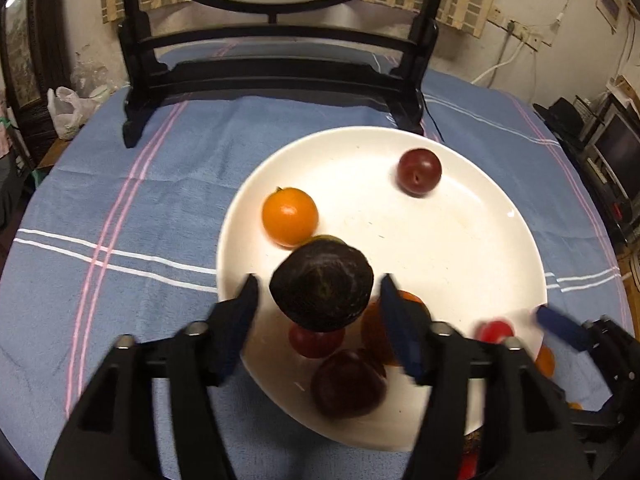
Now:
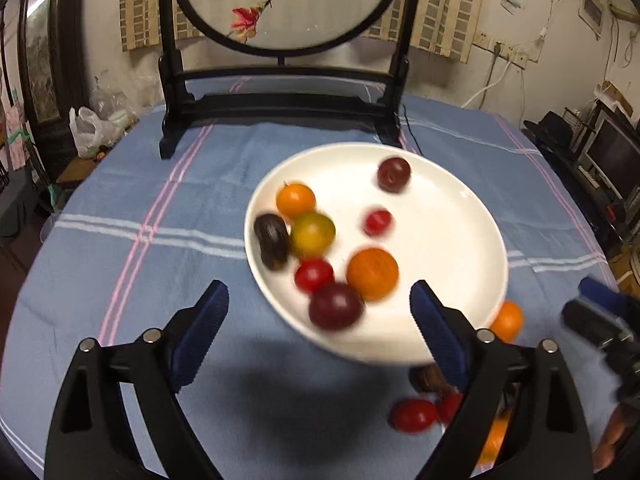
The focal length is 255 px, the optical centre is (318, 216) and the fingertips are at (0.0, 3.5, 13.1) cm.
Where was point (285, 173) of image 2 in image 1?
[273, 169]
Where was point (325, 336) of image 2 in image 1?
[326, 422]
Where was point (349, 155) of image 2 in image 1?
[358, 141]
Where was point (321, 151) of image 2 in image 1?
[323, 135]
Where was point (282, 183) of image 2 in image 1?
[272, 185]
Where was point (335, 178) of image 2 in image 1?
[342, 173]
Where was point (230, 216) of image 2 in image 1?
[201, 229]
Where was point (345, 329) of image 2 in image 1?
[359, 413]
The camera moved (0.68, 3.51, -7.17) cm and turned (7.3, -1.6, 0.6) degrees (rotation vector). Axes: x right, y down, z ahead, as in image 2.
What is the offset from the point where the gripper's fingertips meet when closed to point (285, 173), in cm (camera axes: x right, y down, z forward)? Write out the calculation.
In image 1: (273, 169)
Lens distortion: small
Without the rotation = (273, 169) rotated by (-7.3, 1.6, -0.6) degrees = (281, 203)
Shift in y = 203 - 173 = 30 px
Pixels from centre = 203 - 216 = -13 px
Depth = (focal length * move down - pixels from centre * move ahead) / shift = (255 * 3.51 - (-13) * (-7.17)) / 30 = (895.05 - 93.21) / 30 = 801.84 / 30 = 26.7 cm
Right of the camera ≈ -3.6 cm
Down from the camera ≈ -4.6 cm
From the fingertips = (right, down, depth) - fingertips = (-3.6, -4.6, 26.7) - (0.0, 3.5, 13.1) = (-3.6, -8.1, 13.6) cm
If I closed now, would that point be between the fingertips? no
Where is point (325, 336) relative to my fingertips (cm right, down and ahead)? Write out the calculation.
In image 1: (326, 422)
Lens distortion: too large to triangulate
Depth by eye ≈ 15.3 cm
Right of the camera ≈ 0.4 cm
Down from the camera ≈ 7.8 cm
From the fingertips = (right, down, depth) - fingertips = (0.4, 7.8, 15.3) - (0.0, 3.5, 13.1) = (0.4, 4.3, 2.2) cm
If I closed now, would that point be between the fingertips? no
